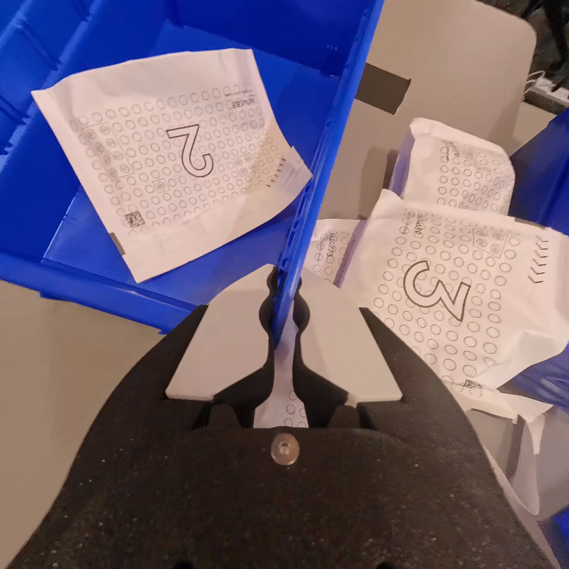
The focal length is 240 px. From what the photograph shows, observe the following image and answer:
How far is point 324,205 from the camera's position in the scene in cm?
22.3

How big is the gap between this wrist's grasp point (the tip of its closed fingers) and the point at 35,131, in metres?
0.197

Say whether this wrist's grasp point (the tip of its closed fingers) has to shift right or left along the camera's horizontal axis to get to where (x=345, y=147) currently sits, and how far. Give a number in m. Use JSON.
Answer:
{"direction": "right", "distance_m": 0.060}

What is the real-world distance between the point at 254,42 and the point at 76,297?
28.1 cm

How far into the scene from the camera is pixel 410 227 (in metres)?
0.157

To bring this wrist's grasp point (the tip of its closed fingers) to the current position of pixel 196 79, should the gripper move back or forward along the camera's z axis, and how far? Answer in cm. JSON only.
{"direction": "forward", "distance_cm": 3.9}

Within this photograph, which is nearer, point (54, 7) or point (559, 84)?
point (54, 7)

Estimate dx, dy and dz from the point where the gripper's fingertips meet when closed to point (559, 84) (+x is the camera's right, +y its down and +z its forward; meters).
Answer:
(1.363, -0.981, 1.041)

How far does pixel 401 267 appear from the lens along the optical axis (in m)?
0.147

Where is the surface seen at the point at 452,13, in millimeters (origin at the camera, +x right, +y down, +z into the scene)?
(192, -309, 272)

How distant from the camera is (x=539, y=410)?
123 mm

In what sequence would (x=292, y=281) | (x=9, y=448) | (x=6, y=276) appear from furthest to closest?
(x=9, y=448) → (x=6, y=276) → (x=292, y=281)

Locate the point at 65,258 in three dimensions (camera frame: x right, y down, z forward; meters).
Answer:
(-0.178, -0.021, 0.194)

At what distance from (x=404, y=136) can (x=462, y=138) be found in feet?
0.183

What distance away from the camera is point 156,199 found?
191 millimetres

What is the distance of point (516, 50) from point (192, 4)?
13.78 inches

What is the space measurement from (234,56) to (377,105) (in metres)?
0.147

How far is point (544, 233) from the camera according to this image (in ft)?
0.490

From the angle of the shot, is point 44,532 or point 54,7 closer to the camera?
point 44,532

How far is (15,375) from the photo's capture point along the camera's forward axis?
0.181 metres

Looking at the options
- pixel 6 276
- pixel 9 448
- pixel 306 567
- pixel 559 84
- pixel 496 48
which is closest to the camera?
pixel 306 567

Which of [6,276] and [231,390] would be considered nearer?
[231,390]

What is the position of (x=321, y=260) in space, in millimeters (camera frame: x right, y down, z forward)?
(28, -18, 178)

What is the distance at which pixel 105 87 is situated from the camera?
16.5 cm

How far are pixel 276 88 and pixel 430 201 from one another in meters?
0.184

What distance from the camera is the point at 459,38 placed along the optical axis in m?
0.267

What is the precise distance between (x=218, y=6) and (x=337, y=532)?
350 millimetres
